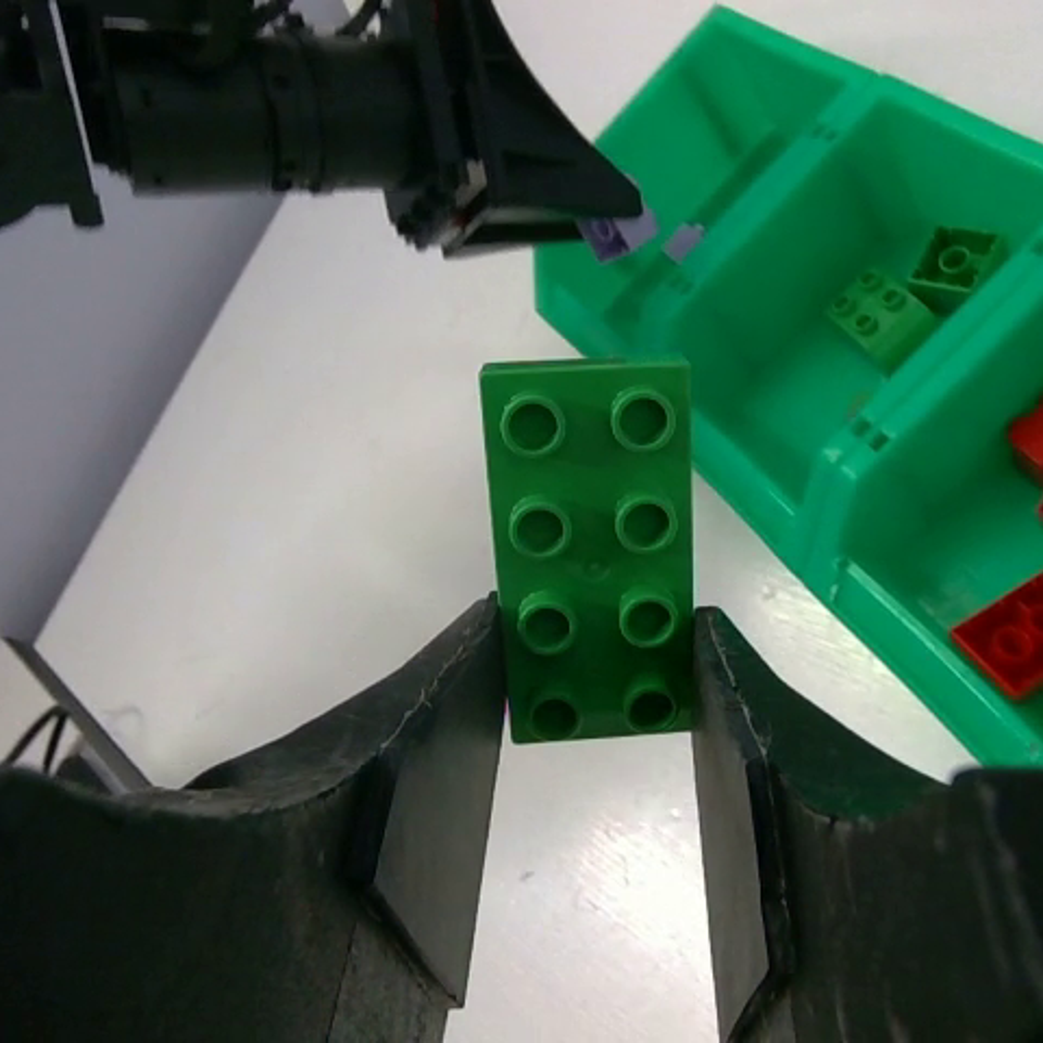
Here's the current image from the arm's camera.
Facing the same way as the lens, would the green brick at (963, 259) be off to your right or left? Format: JSON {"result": "right"}
From the camera's perspective, is 'to the left of the green brick at (963, 259)' a wrong description of where the green lego at (585, 435) is? Format: JSON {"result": "no"}
